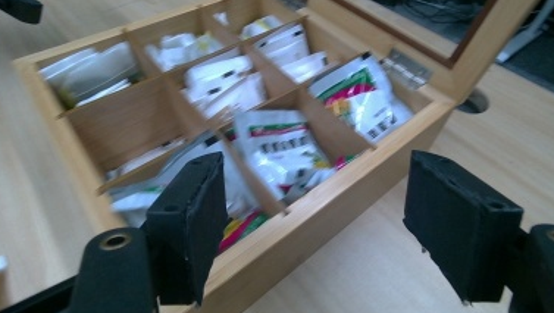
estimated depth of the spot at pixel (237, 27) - 32.4 centimetres
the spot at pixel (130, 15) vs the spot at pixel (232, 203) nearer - the spot at pixel (232, 203)
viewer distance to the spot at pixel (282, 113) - 22.2 centimetres
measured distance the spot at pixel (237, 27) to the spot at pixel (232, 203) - 21.2 centimetres
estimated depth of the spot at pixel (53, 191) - 25.7 centimetres
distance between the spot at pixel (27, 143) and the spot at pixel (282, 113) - 23.3 centimetres
